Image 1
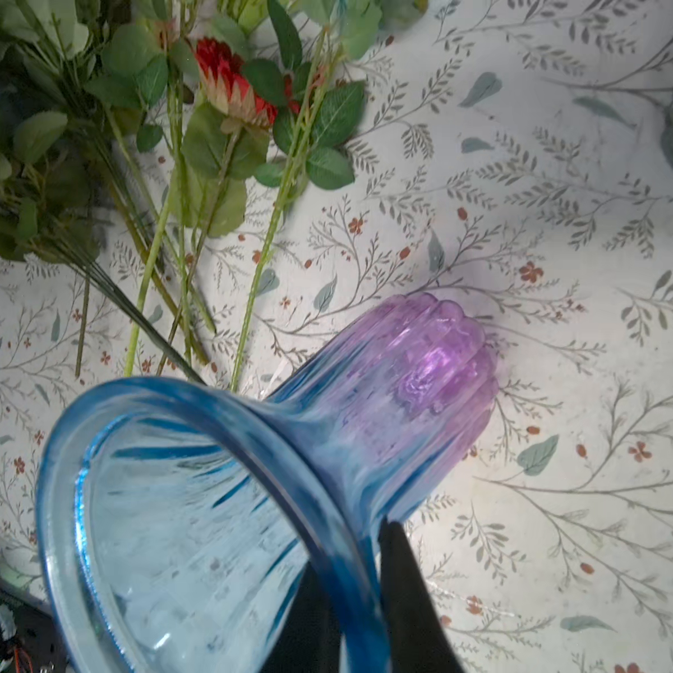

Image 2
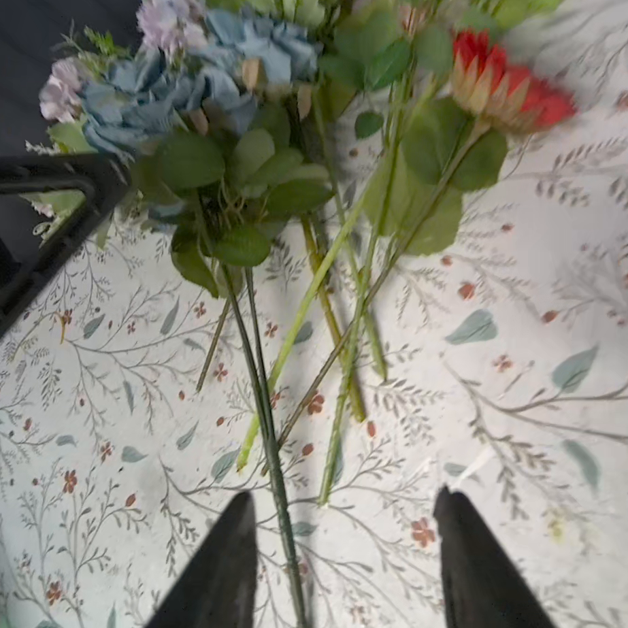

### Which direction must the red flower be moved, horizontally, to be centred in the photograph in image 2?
Left.

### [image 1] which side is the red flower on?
Left.

